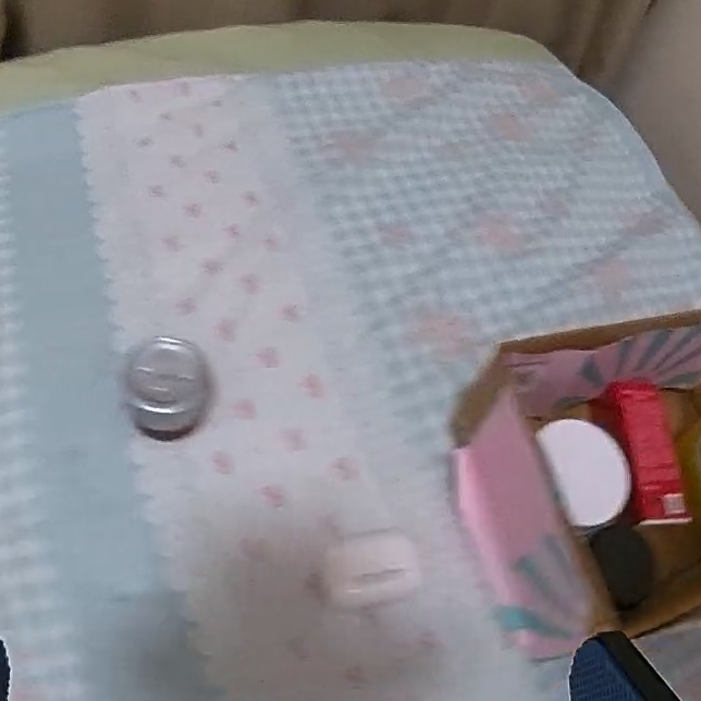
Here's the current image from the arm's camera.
Let me know the depth of the red carton. Around 410mm
How wide must the gripper open to fit around the round silver-lidded tin? Around 52mm
I'm wondering how far the box at (554, 604) is from the red carton at (632, 408). Around 159mm
How far off is the white cap at (591, 471) from the round silver-lidded tin at (168, 383)? Around 256mm
